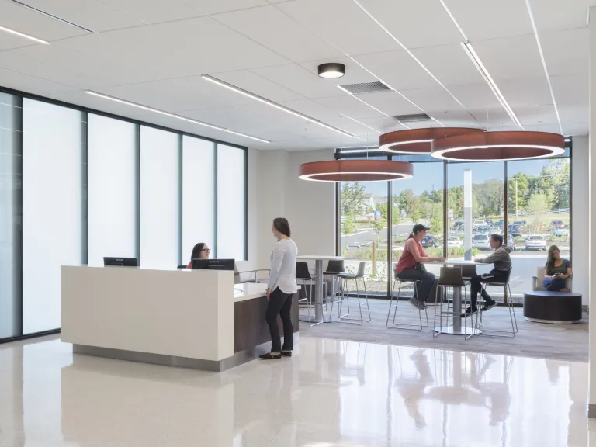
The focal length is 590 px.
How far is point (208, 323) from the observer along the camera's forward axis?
19.9 feet

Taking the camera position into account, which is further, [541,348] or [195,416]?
[541,348]

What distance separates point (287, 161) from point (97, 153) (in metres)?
5.67

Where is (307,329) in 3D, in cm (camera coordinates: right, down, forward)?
(15, 160, 888)

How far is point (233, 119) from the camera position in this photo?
9.77m

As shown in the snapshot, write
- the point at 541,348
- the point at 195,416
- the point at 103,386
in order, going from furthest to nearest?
the point at 541,348
the point at 103,386
the point at 195,416

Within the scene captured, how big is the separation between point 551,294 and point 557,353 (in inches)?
112

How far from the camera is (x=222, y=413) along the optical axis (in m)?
4.70

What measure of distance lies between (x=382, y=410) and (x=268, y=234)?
8889 millimetres

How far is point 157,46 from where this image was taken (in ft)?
19.6

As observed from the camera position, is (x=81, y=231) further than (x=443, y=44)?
Yes

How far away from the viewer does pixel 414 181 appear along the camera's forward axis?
13.1 m

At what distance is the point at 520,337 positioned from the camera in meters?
8.34

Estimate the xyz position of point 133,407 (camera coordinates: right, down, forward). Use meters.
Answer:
(-1.36, 1.52, 4.87)

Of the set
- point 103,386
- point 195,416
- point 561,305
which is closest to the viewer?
point 195,416

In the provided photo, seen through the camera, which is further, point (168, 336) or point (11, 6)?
point (168, 336)

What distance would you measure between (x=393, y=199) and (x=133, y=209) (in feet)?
20.1

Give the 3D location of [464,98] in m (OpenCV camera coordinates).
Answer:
(2.28, -1.72, 8.04)

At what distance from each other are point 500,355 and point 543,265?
5031mm

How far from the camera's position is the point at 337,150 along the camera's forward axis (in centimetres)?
1357

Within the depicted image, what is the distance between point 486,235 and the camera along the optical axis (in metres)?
12.4

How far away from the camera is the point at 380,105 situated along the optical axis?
8625mm

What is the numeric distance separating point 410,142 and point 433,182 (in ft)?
14.8
